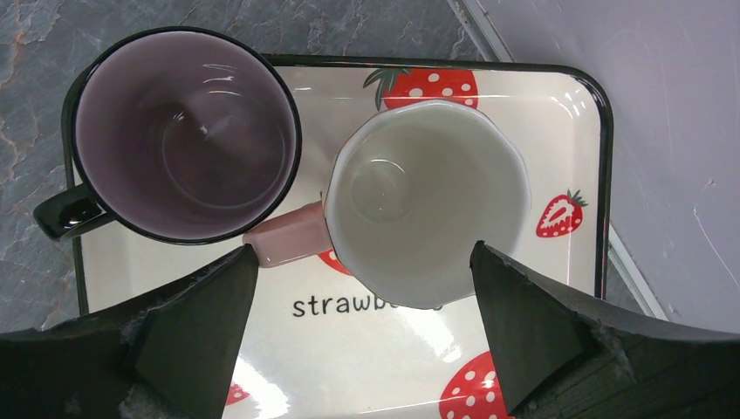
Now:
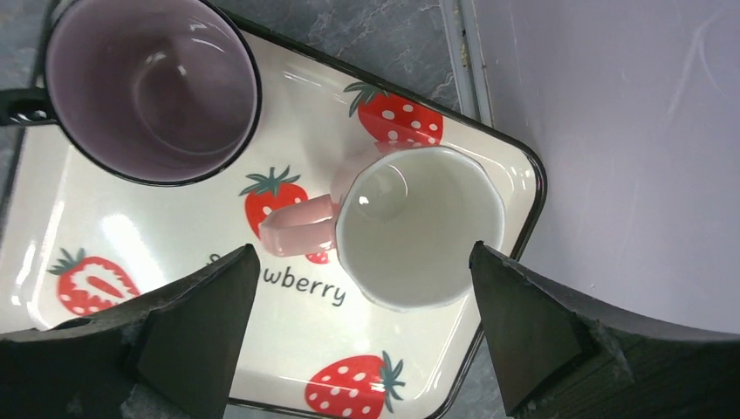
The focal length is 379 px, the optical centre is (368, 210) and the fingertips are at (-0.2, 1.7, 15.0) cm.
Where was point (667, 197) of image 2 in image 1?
out of view
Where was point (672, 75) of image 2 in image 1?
out of view
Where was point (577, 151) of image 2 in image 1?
[634, 45]
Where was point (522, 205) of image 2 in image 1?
[589, 129]
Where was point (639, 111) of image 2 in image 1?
out of view
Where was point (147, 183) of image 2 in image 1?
[196, 243]
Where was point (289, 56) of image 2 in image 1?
[298, 73]
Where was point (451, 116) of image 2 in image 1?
[481, 67]
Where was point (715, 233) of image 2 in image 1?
out of view
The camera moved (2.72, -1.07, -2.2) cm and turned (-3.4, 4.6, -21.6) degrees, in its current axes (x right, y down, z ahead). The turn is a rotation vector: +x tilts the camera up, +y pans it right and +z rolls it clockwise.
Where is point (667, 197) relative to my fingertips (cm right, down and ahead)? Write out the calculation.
Same point in image 1: out of view, so can't triangulate
Depth by eye ≈ 19.7 cm
Right of the camera ≈ 15.8 cm
Down from the camera ≈ -0.7 cm
From the fingertips = (right, down, depth) − fingertips = (15.8, -0.7, 19.7) − (-0.2, 1.7, 15.0) = (16.0, -2.4, 4.7) cm
Would closing now pinch that exact spot? no
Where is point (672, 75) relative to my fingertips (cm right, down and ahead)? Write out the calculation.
Same point in image 1: out of view, so can't triangulate
Depth by eye ≈ 17.6 cm
Right of the camera ≈ 14.3 cm
Down from the camera ≈ -6.4 cm
From the fingertips = (right, down, depth) − fingertips = (14.3, -6.4, 17.6) − (-0.2, 1.7, 15.0) = (14.5, -8.1, 2.6) cm
Would closing now pinch that exact spot? no
